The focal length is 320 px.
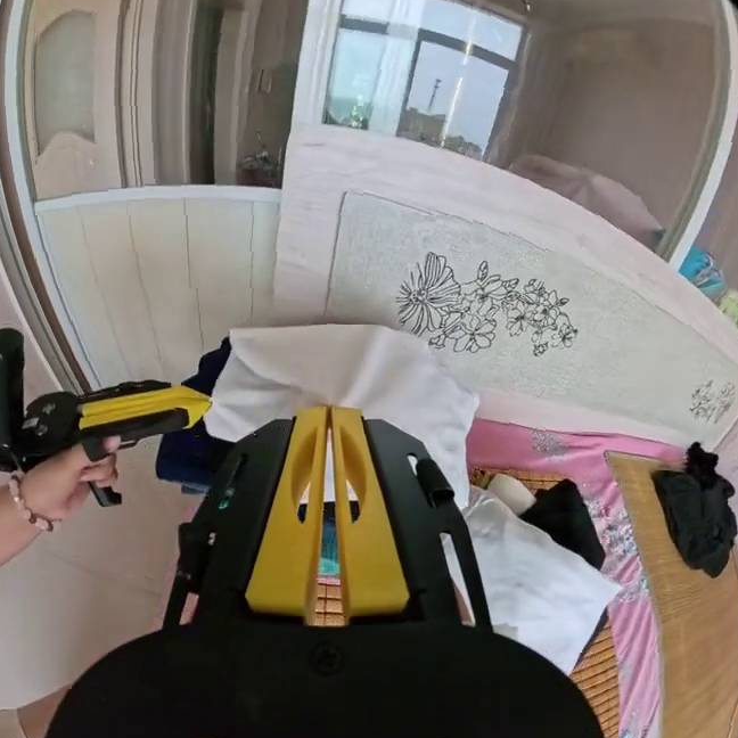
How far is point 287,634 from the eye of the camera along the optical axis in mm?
41

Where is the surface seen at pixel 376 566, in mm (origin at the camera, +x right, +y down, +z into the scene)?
(3, 42, 61)

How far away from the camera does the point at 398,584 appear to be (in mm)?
57

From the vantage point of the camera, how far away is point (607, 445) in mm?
787

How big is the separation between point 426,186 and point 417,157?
0.05 meters

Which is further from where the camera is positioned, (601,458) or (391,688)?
(601,458)

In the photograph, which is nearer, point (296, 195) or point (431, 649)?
point (431, 649)

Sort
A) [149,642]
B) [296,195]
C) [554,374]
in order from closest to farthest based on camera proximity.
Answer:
[149,642] → [296,195] → [554,374]

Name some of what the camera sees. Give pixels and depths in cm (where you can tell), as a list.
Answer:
- white cloth [338, 382]
- flowered headboard [508, 318]: 59.6 cm

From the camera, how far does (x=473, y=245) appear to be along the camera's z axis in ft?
1.71

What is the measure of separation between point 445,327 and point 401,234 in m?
0.20

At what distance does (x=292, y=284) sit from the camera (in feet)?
1.85

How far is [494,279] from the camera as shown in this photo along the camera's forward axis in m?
0.56

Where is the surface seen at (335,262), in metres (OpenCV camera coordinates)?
(-0.055, -0.185, 0.540)

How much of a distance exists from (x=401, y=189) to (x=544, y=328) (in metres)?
0.38

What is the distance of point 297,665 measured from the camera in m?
0.04

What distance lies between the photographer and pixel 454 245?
0.52m

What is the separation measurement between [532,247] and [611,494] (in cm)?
76.6
